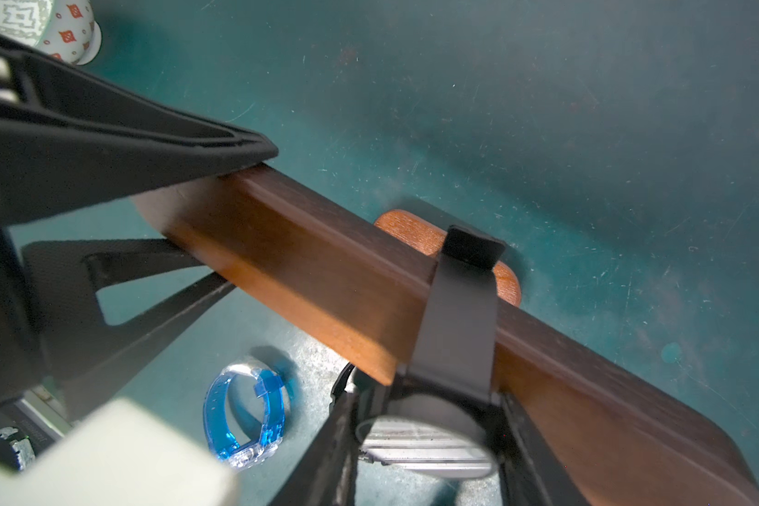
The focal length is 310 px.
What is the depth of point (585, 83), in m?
0.249
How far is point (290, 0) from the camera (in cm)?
29.9
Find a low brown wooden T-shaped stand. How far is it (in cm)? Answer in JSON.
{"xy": [653, 463], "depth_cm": 8.6}
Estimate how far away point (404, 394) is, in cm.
7.8
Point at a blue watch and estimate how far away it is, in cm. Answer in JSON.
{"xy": [243, 455], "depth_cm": 24.0}
